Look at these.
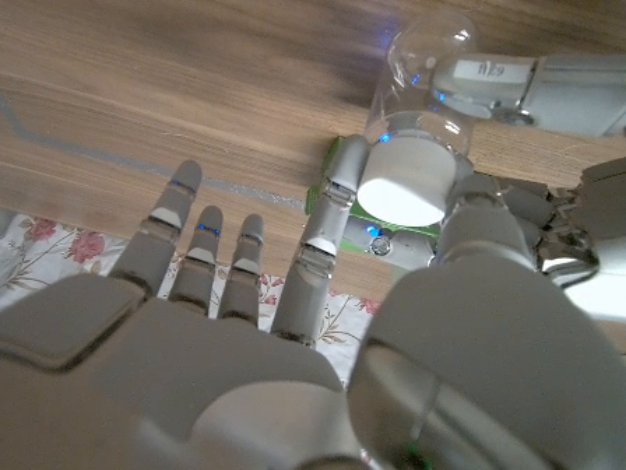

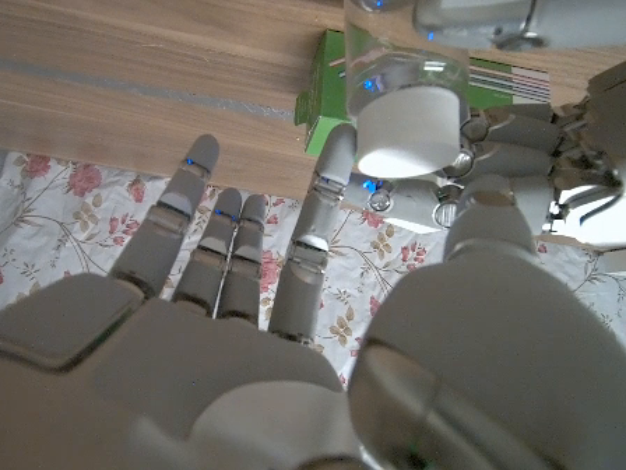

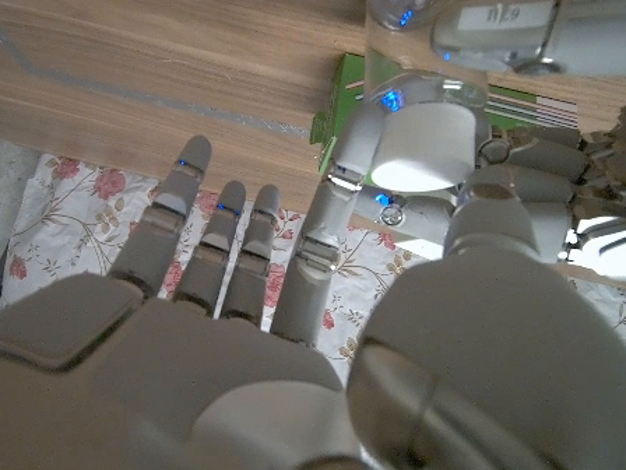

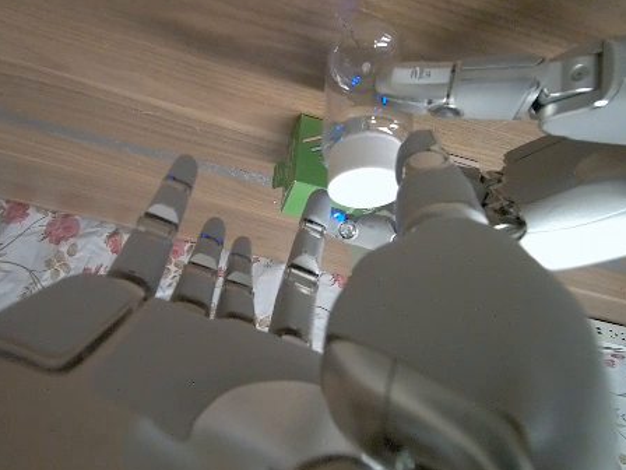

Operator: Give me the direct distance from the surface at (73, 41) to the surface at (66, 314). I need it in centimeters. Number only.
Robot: 30.5
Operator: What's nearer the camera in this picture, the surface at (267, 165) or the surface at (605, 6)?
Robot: surface at (605, 6)
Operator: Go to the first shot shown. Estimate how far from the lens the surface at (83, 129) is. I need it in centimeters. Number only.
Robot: 31.4
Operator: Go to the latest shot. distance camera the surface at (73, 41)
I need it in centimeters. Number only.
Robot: 25.1
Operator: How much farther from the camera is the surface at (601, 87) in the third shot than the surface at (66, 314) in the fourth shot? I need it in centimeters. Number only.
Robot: 22.1
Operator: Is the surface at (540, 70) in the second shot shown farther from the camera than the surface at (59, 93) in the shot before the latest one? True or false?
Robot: false
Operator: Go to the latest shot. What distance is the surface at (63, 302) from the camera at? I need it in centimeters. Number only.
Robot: 5.8
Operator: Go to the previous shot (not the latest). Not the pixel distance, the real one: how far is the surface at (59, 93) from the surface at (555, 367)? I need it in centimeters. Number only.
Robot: 51.1
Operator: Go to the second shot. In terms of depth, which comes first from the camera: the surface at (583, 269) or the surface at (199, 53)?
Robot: surface at (199, 53)
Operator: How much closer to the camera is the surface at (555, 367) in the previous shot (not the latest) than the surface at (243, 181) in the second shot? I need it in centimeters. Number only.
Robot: 50.6
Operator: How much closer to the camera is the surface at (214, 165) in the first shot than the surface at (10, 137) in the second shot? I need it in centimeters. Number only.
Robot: 10.6
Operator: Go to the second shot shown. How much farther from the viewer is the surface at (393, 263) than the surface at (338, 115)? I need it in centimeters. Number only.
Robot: 41.6
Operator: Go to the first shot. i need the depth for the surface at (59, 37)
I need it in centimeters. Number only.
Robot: 23.1
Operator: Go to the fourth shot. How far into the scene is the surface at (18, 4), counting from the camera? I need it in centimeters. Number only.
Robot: 22.5
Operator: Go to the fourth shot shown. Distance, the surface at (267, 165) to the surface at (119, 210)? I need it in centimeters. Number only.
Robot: 31.1
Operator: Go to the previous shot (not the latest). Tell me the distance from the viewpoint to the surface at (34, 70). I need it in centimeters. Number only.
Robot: 32.8
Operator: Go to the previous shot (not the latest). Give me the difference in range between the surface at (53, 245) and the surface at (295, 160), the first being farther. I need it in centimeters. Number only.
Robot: 6.8
